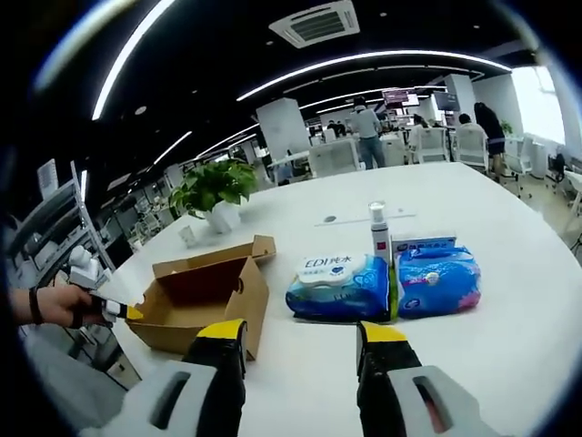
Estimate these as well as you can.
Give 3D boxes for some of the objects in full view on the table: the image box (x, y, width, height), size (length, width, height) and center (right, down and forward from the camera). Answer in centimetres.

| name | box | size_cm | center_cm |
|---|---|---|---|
| blue wet wipes pack | [286, 254, 102, 67] | [14.4, 6.9, 6.8] | [6.9, 10.3, 26.1] |

